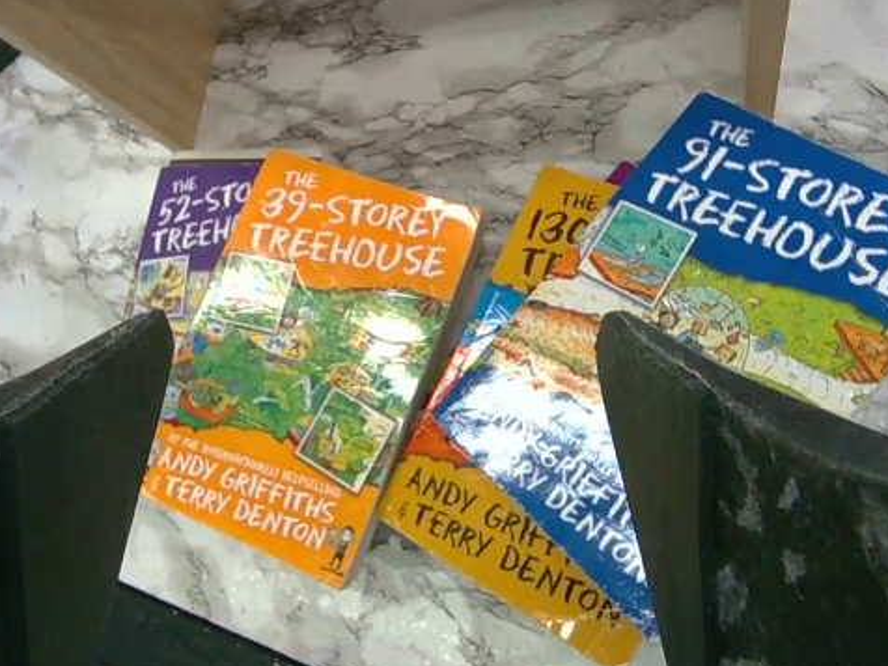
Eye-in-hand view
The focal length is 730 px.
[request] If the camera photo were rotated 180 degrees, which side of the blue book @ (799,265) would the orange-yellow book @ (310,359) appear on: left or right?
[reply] Right
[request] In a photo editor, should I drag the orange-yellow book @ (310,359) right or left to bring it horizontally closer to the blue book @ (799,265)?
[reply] Right
